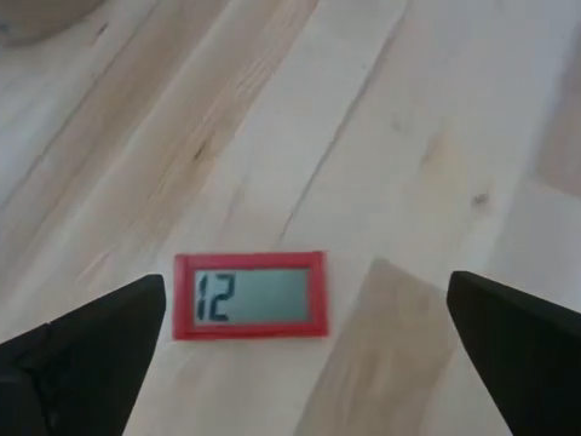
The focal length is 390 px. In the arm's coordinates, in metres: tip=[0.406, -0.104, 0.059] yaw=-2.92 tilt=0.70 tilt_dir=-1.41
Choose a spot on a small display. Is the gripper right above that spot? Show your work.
Small display: pixel (248, 294)
Where the gripper would land: (295, 315)
Error right in the image ≈ -0.020 m
Error up in the image ≈ 0.009 m
Image right, in the arm's axes = (cos(yaw), sin(yaw)) = (cos(-2.92), sin(-2.92)) = (-0.976, -0.220)
Image up, in the arm's axes = (-sin(yaw), cos(yaw)) = (0.220, -0.976)
Move = error right · image right + error up · image up = -0.020 · (-0.976, -0.220) + 0.009 · (0.220, -0.976) = (0.021, -0.004) m
Goal = tip + move = (0.406, -0.104) + (0.021, -0.004) = (0.427, -0.108) m
Length of the move = √(0.021² + (-0.004)²) = 0.021 m
Lined up (within 0.02 m)? 0.021 ≥ 0.02, so no
